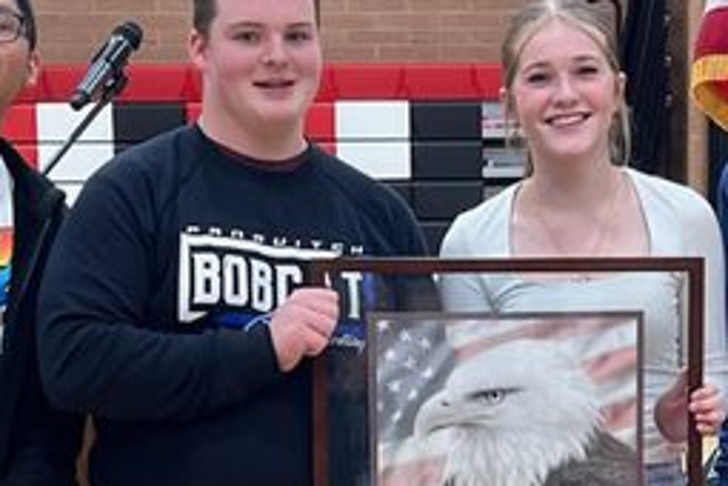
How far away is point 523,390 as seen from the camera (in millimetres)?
1877

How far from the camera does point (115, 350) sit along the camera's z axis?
180 centimetres

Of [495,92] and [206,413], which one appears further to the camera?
[495,92]

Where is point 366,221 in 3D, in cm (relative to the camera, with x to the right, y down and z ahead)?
(0, -3, 199)

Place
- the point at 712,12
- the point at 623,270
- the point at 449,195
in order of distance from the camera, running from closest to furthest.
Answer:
the point at 623,270 < the point at 712,12 < the point at 449,195

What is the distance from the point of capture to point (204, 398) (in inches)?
71.0

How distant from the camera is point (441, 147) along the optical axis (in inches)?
370

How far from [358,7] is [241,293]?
840 centimetres

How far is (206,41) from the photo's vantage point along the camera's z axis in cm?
194

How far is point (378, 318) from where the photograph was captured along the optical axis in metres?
1.85

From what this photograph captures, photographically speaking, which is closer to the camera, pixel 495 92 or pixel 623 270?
pixel 623 270

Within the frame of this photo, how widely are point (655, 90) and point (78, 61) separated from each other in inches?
154

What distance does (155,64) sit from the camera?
10102 millimetres

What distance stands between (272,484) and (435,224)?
25.1 ft

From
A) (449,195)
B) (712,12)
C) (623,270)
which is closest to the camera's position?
(623,270)

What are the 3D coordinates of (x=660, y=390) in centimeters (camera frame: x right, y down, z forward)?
(39, 19, 189)

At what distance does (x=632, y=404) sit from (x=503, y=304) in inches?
8.4

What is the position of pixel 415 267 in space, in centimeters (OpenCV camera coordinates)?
(7, 3, 184)

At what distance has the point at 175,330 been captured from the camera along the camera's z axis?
1.90 metres

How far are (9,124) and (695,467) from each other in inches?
316

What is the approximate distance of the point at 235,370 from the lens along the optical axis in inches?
70.8

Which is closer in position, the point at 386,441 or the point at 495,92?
the point at 386,441

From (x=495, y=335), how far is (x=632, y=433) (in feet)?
0.72
